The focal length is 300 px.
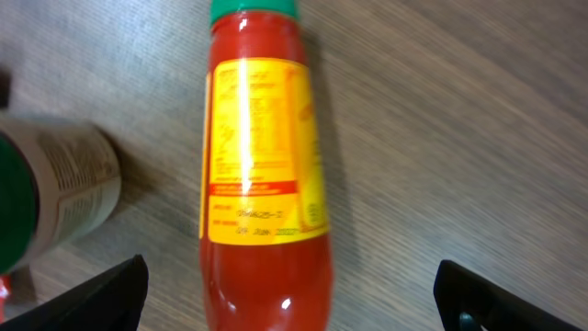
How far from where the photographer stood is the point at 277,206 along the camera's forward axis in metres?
0.115

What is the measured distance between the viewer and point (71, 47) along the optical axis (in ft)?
0.531

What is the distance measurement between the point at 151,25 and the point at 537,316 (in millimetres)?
194

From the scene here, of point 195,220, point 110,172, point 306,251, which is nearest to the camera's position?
point 306,251

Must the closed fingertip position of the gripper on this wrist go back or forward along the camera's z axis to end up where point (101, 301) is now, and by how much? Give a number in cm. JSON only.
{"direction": "back", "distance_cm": 2.2}

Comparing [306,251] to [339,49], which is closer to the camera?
[306,251]

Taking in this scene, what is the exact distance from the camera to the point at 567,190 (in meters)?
0.175

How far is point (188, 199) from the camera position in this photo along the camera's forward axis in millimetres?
172

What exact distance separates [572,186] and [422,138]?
9.6cm

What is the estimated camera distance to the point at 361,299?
0.180 meters

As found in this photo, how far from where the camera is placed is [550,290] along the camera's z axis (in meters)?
0.181

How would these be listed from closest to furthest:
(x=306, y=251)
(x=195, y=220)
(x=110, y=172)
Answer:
(x=306, y=251), (x=110, y=172), (x=195, y=220)

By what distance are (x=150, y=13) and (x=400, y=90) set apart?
0.472ft

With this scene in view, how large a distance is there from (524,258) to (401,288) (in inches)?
3.00

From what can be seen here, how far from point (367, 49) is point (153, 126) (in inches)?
5.00

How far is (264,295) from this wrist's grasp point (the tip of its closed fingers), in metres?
0.025

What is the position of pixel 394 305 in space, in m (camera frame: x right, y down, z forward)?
(0.063, 0.086, 0.181)

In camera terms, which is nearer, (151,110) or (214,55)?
(214,55)

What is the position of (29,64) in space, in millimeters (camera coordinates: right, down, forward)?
(-144, -55, 163)

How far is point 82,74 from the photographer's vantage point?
0.163 metres

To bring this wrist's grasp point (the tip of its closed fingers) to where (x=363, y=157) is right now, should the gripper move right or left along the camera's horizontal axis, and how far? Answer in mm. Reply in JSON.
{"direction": "right", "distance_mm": 42}

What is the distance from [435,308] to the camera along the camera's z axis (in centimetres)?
18.2

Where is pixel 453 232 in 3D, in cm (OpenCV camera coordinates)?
(9.7, 4.0, 17.7)

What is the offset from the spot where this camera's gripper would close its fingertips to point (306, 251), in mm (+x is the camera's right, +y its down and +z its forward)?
(6, -1, 23)

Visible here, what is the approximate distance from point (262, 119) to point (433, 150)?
0.108 metres

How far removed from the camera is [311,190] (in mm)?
124

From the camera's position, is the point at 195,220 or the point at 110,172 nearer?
the point at 110,172
